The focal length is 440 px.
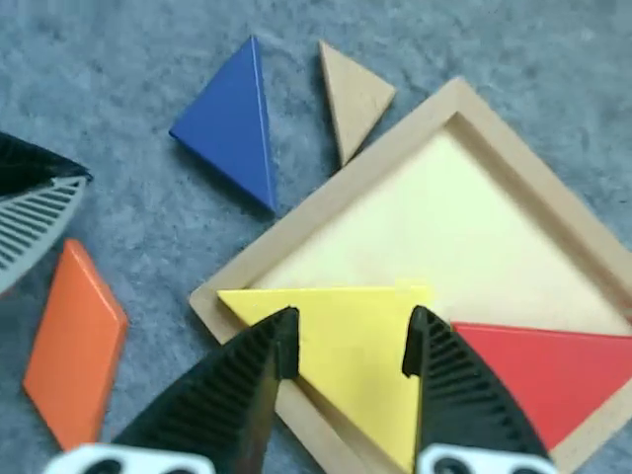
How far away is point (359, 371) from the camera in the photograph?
141 mm

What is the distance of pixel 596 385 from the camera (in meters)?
0.139

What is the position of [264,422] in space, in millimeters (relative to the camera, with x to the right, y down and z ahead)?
(-13, 39, 95)

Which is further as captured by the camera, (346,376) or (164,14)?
(164,14)

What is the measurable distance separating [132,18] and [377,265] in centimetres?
13.0

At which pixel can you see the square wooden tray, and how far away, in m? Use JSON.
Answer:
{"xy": [331, 191], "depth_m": 0.149}

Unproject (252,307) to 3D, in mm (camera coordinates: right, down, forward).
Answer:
(-24, 22, 141)

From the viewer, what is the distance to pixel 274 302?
0.142 meters

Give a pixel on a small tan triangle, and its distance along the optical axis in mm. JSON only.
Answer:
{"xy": [351, 94], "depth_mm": 153}

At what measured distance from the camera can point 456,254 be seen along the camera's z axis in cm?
15.2

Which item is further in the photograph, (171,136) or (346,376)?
(171,136)

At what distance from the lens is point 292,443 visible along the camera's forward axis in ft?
0.483

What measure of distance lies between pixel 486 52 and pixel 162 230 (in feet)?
0.438

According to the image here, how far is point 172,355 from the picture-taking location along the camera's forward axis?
15.1cm

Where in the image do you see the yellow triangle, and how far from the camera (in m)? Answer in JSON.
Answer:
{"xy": [346, 390], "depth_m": 0.140}

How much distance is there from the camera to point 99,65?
16.5 centimetres

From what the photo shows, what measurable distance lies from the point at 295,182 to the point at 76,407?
102mm

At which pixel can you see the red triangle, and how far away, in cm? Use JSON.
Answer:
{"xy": [553, 379], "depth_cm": 13.9}

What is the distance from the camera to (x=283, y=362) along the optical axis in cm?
11.1

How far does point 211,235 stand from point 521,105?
12.0 centimetres

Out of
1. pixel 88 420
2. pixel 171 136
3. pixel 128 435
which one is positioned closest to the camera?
pixel 128 435
